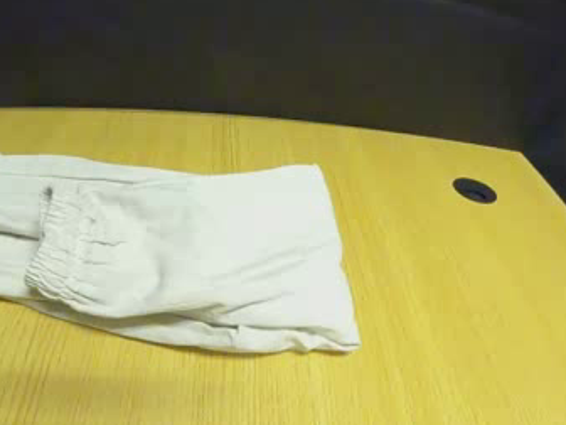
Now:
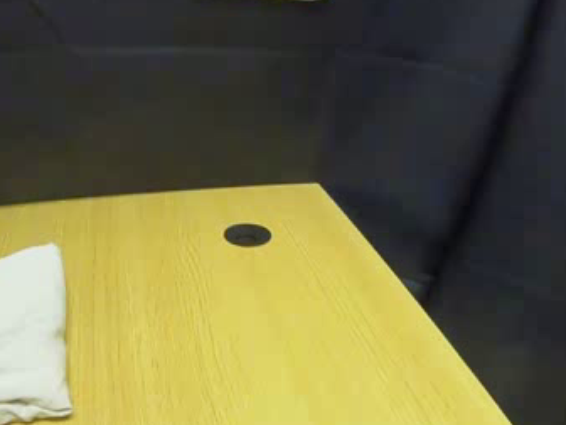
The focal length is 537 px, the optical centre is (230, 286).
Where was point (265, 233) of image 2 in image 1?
[490, 192]
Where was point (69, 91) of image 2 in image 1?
[338, 18]
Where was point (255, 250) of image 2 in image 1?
[484, 207]
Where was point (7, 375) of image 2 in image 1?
[297, 299]
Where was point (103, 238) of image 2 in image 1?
[339, 167]
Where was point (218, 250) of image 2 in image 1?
[451, 200]
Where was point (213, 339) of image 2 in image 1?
[472, 290]
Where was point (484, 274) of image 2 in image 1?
out of view
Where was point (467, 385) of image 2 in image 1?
out of view
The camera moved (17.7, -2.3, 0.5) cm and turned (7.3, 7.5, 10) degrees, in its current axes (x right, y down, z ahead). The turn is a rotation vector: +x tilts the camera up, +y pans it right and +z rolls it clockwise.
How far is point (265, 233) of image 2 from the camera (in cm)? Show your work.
In image 1: (490, 192)
Lens distortion: too large to triangulate
Estimated depth ≈ 63.0 cm
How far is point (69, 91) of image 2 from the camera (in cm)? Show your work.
In image 1: (338, 18)
Lens distortion: too large to triangulate
Estimated depth ≈ 55.7 cm
